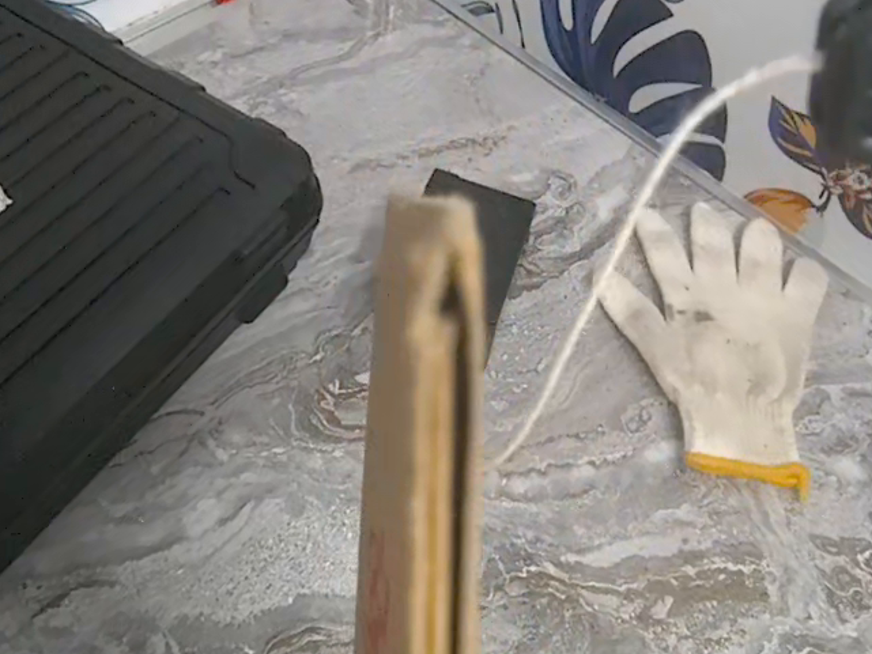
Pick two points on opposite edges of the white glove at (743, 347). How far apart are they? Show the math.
Physical size ≈ 11.9 cm
Edge pixels: (628, 337), (808, 353)
Size in pixels = √((808 − 628)² + (353 − 337)²) = 181 px
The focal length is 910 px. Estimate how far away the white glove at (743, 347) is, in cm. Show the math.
Distance from the camera = focal length × physical size ÷ size in pixels = 910 × 11.9 ÷ 181 = 59.8 cm
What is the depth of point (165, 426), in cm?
50.2
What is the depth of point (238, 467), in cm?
49.5
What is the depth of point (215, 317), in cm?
49.4
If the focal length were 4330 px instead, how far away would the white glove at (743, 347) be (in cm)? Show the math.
Distance from the camera = focal length × physical size ÷ size in pixels = 4330 × 11.9 ÷ 181 = 284.7 cm
